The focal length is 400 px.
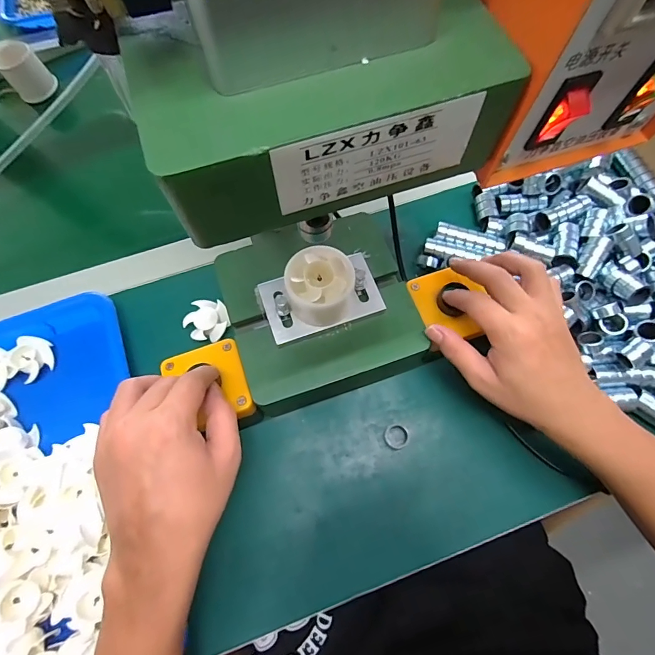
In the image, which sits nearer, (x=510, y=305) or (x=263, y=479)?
(x=510, y=305)

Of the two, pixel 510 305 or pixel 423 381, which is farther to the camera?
pixel 423 381

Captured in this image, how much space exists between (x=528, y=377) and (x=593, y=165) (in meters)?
0.330

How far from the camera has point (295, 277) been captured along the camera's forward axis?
31.6 cm

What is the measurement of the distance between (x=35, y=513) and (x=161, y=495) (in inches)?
6.87

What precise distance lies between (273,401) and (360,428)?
94 millimetres

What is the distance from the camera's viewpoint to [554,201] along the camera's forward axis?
1.485ft

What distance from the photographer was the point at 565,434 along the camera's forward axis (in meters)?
0.298

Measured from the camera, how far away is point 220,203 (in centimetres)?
12.9

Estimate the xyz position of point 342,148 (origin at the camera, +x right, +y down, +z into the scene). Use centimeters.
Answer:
(0.5, -5.6, 12.3)

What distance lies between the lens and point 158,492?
0.235 metres

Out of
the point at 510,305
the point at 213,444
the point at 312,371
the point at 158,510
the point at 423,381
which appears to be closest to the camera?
the point at 158,510

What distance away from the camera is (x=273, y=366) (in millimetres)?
339

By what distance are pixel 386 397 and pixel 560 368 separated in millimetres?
152

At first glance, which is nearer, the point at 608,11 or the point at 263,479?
the point at 608,11

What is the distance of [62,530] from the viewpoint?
1.044 ft

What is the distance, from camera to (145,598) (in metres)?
0.226

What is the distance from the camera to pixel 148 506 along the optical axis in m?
0.234

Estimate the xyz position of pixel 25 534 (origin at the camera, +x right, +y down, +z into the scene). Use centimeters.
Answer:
(-23.8, 16.3, 31.5)

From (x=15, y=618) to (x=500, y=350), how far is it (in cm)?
40.1

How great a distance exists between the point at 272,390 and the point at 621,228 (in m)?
0.374

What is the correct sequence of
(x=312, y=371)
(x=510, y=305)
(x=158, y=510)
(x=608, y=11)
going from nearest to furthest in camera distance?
(x=608, y=11) → (x=158, y=510) → (x=510, y=305) → (x=312, y=371)

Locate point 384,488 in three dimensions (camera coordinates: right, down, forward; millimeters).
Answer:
(51, 145, 360)
